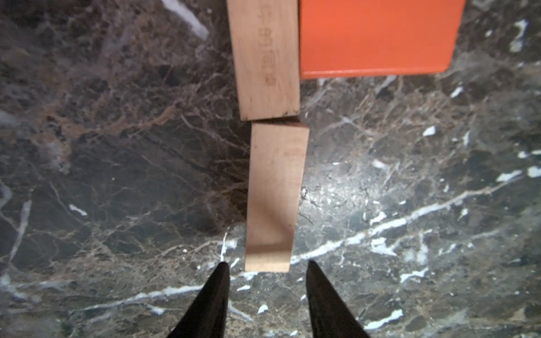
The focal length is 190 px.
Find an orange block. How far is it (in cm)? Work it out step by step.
Pixel: (359, 37)
Endpoints: (300, 39), (455, 39)
Apparent size = 455 - 300 = 155 px
Real size ≈ 6.1 cm
Depth = focal length * real size / apparent size = 190 * 6.1 / 155 = 7.5 cm
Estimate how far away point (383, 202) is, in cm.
11.1
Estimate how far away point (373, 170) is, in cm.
10.4
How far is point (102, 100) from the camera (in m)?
0.086
